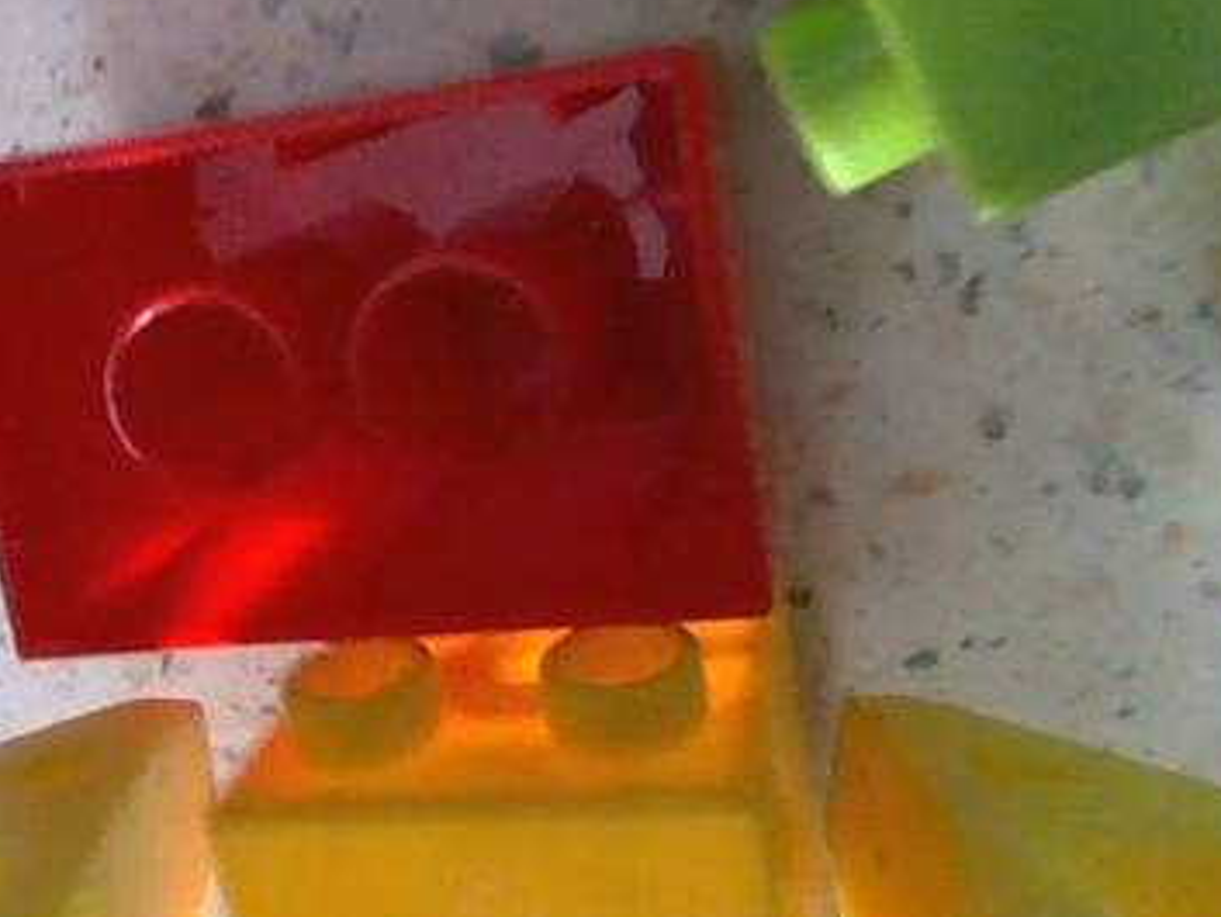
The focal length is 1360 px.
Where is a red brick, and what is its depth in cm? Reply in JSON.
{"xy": [361, 358], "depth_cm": 7.8}
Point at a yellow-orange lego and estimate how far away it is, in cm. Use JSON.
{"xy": [513, 891], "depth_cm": 7.2}
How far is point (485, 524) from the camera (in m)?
0.079
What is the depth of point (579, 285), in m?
0.075
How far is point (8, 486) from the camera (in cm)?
8.5
